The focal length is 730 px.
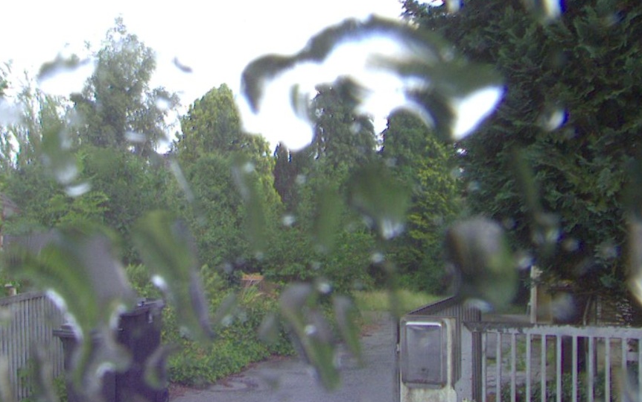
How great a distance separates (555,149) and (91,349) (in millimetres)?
3867

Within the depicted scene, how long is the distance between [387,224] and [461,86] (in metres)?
35.8

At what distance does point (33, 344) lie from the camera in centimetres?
663

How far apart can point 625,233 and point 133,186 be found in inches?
426

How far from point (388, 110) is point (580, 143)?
3853cm

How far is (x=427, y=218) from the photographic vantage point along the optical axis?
41.7 metres

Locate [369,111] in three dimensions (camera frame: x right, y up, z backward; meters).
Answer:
(2.43, 4.65, -41.93)

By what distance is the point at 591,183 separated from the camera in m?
4.34

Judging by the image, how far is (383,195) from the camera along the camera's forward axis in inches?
1642

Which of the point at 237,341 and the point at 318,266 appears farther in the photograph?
the point at 318,266

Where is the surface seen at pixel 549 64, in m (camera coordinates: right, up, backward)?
(1.22, 0.71, -4.41)

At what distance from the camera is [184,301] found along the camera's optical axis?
12.1 metres

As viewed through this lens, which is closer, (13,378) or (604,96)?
(604,96)

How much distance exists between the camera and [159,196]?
16.6 meters

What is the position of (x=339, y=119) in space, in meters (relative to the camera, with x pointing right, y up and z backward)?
(0.88, 4.22, -41.48)

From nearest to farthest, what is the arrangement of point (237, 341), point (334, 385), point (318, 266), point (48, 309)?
point (48, 309) → point (334, 385) → point (237, 341) → point (318, 266)

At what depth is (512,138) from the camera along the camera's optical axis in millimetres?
4607

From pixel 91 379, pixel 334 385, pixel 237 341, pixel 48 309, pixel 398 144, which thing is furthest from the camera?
pixel 398 144

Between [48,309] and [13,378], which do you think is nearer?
[13,378]

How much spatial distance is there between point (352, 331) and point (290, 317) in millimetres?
3507

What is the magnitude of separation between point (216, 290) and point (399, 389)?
578cm

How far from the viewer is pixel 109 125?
137ft

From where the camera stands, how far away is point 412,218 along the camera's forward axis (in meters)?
39.9
